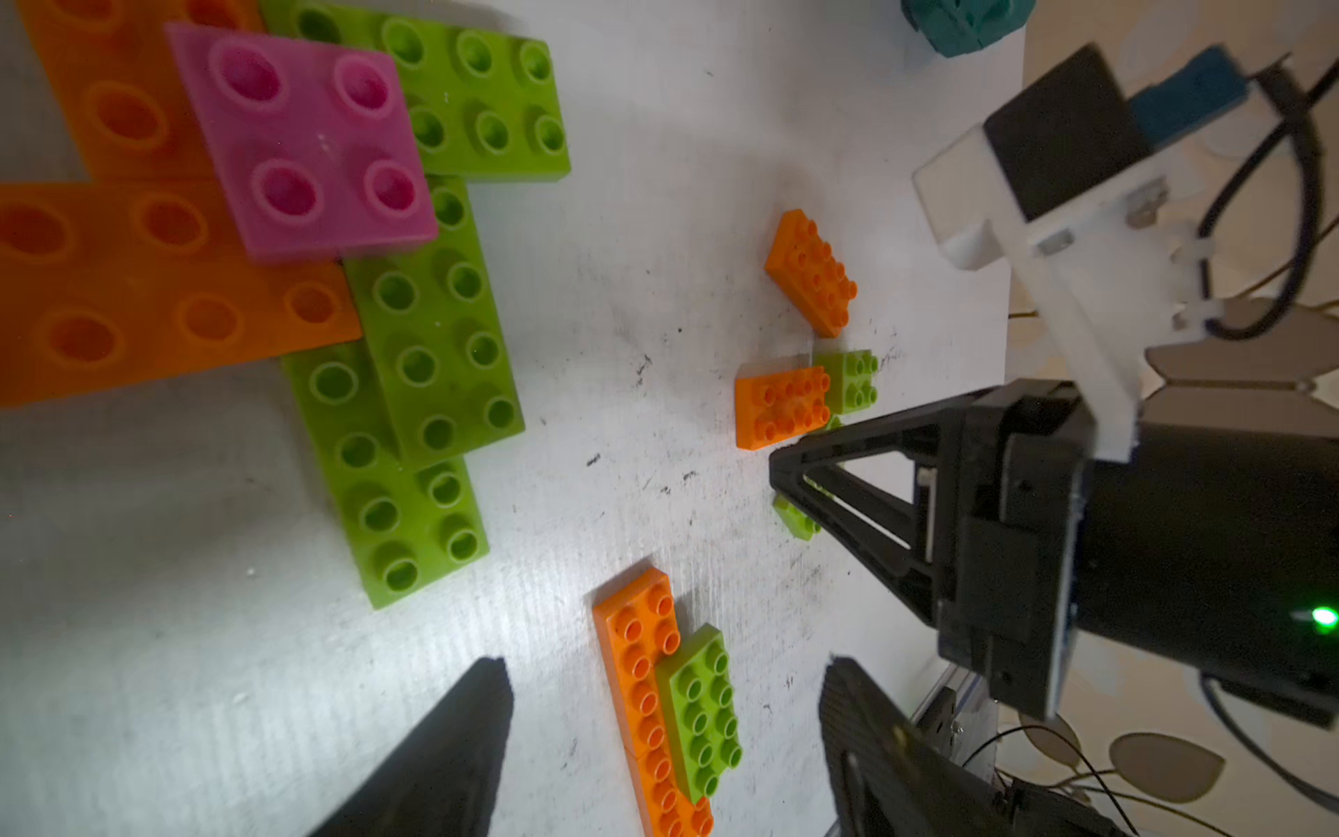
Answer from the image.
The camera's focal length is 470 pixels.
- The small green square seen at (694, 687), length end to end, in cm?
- 6.6 cm
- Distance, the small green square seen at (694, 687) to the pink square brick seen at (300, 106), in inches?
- 7.9 in
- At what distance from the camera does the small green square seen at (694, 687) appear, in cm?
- 18.9 cm
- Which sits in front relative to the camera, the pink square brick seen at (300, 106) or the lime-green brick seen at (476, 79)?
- the pink square brick
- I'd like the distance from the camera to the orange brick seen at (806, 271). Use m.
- 0.229 m
